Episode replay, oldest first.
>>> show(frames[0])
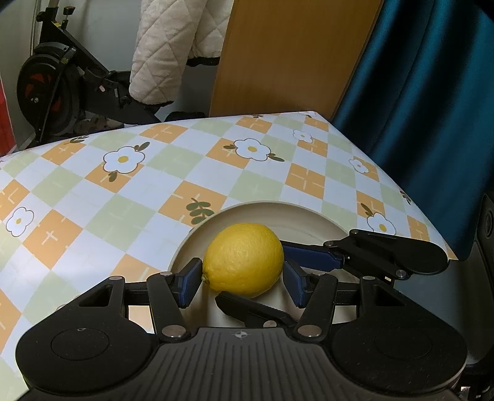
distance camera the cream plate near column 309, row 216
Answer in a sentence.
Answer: The depth of the cream plate near column 309, row 216 is 0.229 meters.
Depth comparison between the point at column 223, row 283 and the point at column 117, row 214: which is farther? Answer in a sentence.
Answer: From the camera's viewpoint, the farther of the point at column 223, row 283 and the point at column 117, row 214 is the point at column 117, row 214.
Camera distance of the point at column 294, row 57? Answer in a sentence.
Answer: From where the picture was taken, the point at column 294, row 57 is about 0.424 meters away.
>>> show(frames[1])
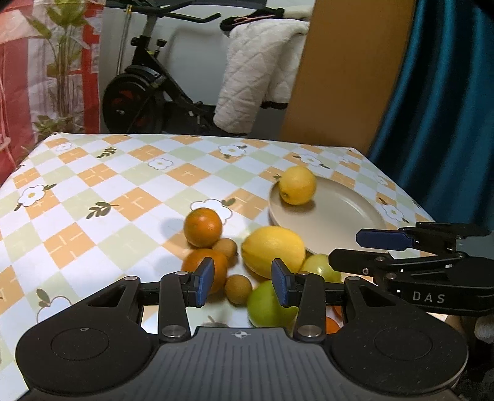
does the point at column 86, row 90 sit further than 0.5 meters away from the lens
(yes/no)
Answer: Yes.
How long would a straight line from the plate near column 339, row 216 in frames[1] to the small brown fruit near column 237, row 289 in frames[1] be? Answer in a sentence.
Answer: Measured point to point, the plate near column 339, row 216 in frames[1] and the small brown fruit near column 237, row 289 in frames[1] are 0.221 meters apart.
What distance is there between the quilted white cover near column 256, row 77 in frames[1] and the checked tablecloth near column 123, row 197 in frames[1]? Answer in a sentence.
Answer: The Euclidean distance from the quilted white cover near column 256, row 77 in frames[1] to the checked tablecloth near column 123, row 197 in frames[1] measures 0.667 meters.
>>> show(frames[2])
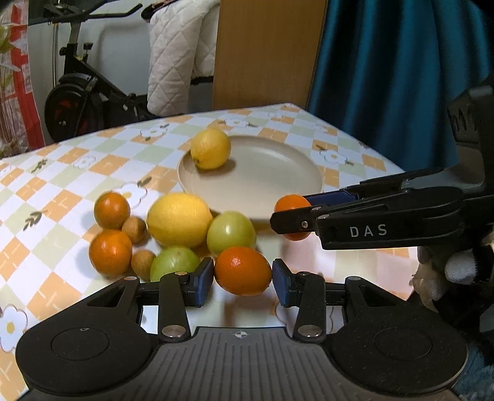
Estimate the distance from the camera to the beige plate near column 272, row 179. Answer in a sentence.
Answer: Seen from the camera, the beige plate near column 272, row 179 lies at a depth of 0.324 meters.
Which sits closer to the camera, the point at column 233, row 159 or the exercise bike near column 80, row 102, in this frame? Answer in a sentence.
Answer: For the point at column 233, row 159 versus the exercise bike near column 80, row 102, closer to the camera is the point at column 233, row 159.
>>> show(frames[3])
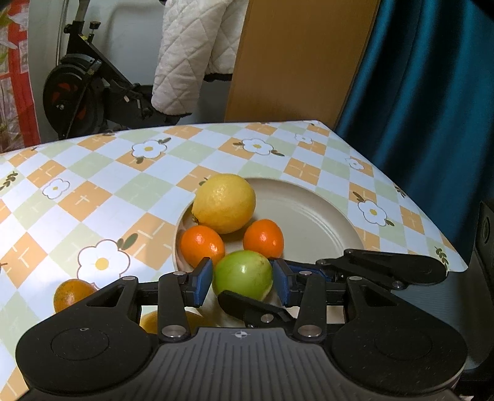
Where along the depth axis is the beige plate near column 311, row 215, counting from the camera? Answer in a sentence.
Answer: Looking through the camera, the beige plate near column 311, row 215 is about 0.267 meters away.
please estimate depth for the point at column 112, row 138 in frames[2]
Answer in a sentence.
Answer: The distance from the camera to the point at column 112, row 138 in frames[2] is 0.400 meters.
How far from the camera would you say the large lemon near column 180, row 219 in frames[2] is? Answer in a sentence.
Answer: The large lemon near column 180, row 219 in frames[2] appears at a camera distance of 0.199 meters.
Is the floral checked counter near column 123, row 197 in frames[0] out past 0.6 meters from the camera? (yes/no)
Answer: No.
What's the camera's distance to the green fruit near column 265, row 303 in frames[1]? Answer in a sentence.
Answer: The range from the camera to the green fruit near column 265, row 303 in frames[1] is 0.175 meters.
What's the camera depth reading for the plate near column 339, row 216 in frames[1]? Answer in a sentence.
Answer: The distance from the camera to the plate near column 339, row 216 in frames[1] is 0.341 meters.
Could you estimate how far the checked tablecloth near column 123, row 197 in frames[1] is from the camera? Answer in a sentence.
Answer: The checked tablecloth near column 123, row 197 in frames[1] is at a depth of 0.296 meters.
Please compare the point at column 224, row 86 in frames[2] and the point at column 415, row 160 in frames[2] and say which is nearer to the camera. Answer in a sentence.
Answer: Of the two, the point at column 224, row 86 in frames[2] and the point at column 415, row 160 in frames[2], the one nearest the camera is the point at column 415, row 160 in frames[2].
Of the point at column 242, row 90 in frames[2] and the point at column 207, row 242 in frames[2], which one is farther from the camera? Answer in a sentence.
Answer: For the point at column 207, row 242 in frames[2] versus the point at column 242, row 90 in frames[2], the deeper object is the point at column 242, row 90 in frames[2].
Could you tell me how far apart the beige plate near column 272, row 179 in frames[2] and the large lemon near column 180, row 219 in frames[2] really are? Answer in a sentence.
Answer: In the real scene, the beige plate near column 272, row 179 in frames[2] and the large lemon near column 180, row 219 in frames[2] are separated by 0.166 meters, point to point.
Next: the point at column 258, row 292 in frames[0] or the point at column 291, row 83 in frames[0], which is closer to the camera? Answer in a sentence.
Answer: Looking at the point at column 258, row 292 in frames[0] and the point at column 291, row 83 in frames[0], what sits nearer the lens is the point at column 258, row 292 in frames[0].
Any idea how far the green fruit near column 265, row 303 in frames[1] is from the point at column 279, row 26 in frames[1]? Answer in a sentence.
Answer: The direct distance between the green fruit near column 265, row 303 in frames[1] and the point at column 279, row 26 in frames[1] works out to 0.885 meters.
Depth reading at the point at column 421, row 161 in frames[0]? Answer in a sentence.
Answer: The camera is separated from the point at column 421, row 161 in frames[0] by 0.404 meters.
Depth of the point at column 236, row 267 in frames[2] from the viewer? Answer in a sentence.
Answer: The estimated depth of the point at column 236, row 267 in frames[2] from the camera is 0.146 meters.
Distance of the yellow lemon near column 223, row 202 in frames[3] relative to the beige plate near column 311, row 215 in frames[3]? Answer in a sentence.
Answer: Measured in 3D, the distance from the beige plate near column 311, row 215 in frames[3] to the yellow lemon near column 223, row 202 in frames[3] is 0.121 meters.
